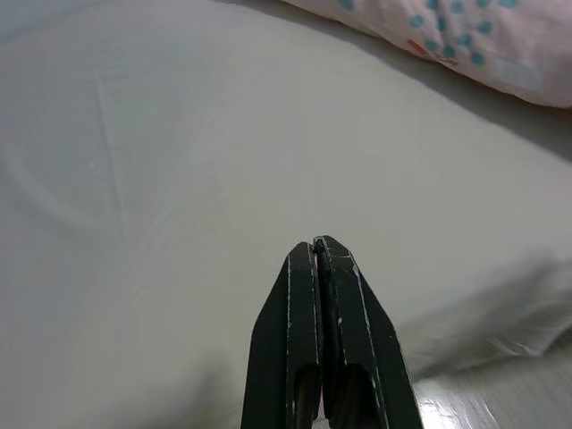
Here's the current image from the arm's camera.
Find the distance between the point at (218, 167) and the camera. Answer in inches. Answer in JSON.
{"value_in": 18}

Tell me how far into the scene the bare beige sheet at pixel (180, 180) sits, measured from the camera. Answer in inches. Answer in JSON.
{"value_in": 18}

What's the distance from my viewpoint to the point at (357, 413), in inches? Answer in JSON.
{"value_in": 3}

Is the point at (360, 21) nearer to the point the photo was taken from than the point at (349, 183)? Answer in JSON.
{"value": false}

Say whether the point at (393, 223) is located less than 30 inches from the camera that shot this. Answer in JSON.
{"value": true}

How far is the point at (296, 164) from me, looking through this camera, in inches? Answer in JSON.
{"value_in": 17}

Is the gap between the camera and the point at (243, 163) smaller than 8 inches? Answer in JSON.
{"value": false}

What distance separates the point at (360, 21) from the bare beige sheet at pixel (180, 180), in inches? Answer in JSON.
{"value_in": 13}

